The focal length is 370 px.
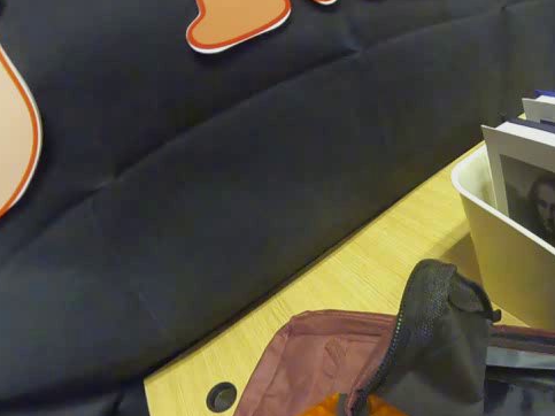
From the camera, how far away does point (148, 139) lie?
392 mm

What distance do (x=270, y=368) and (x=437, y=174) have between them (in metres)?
0.490

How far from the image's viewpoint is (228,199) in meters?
0.467

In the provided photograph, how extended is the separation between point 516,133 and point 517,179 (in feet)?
0.182

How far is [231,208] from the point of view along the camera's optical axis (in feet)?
1.561

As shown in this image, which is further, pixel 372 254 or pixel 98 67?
pixel 372 254

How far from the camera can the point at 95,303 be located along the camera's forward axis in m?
0.450

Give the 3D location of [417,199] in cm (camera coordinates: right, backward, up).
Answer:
(24.4, -61.1, 2.1)

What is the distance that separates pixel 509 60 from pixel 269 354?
68.1 centimetres

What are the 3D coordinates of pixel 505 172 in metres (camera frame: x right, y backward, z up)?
(0.215, -0.303, 0.045)

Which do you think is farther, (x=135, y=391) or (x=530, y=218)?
(x=135, y=391)

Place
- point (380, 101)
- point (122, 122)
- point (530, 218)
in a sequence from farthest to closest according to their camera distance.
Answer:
point (380, 101) → point (122, 122) → point (530, 218)

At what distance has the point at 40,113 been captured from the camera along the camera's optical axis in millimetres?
322

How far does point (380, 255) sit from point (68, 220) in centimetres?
44.7

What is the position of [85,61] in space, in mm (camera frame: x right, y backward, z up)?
(-204, -317, 177)

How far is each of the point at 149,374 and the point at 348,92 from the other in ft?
1.966

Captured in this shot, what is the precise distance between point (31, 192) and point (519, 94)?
826 mm

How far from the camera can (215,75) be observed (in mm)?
384

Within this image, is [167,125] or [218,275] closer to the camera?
[167,125]

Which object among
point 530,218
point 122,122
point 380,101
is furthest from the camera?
point 380,101

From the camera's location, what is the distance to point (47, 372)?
0.447m

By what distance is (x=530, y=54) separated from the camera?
0.543 metres

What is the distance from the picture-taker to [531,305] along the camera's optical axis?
0.316 m
